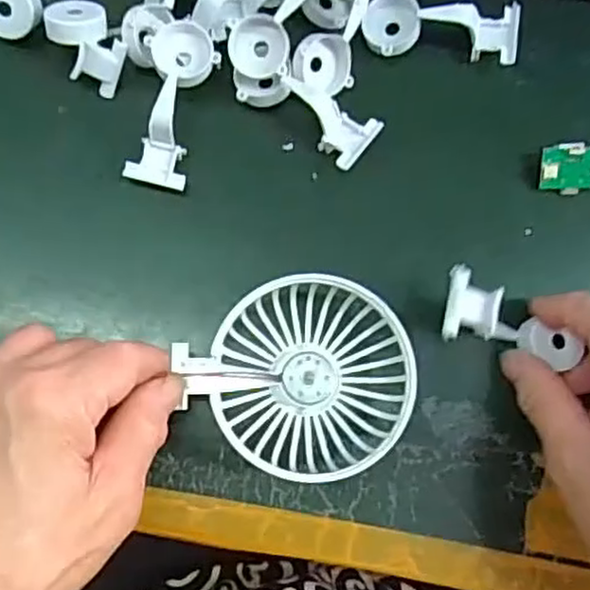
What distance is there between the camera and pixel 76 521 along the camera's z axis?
0.784 feet

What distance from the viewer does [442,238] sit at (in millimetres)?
358

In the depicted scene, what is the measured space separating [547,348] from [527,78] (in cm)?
13.4

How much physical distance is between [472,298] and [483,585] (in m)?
0.135

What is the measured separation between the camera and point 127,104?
0.353 metres

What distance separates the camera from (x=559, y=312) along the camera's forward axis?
1.056ft

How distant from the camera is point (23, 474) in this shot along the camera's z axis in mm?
231

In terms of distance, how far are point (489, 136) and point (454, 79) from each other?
0.033 m

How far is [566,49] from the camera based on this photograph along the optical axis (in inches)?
14.26

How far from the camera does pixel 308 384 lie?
12.74 inches

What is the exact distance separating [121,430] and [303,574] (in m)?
0.190

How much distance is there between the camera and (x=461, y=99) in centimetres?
36.0

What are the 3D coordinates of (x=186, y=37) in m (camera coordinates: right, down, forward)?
(-0.051, -0.121, 0.338)

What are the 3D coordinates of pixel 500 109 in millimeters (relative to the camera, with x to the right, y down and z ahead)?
(101, -92, 361)

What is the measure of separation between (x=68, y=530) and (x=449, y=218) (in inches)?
8.99

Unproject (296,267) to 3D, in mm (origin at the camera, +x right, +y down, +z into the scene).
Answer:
(1, -14, 356)

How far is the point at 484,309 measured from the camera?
320 millimetres

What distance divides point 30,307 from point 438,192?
20.5cm
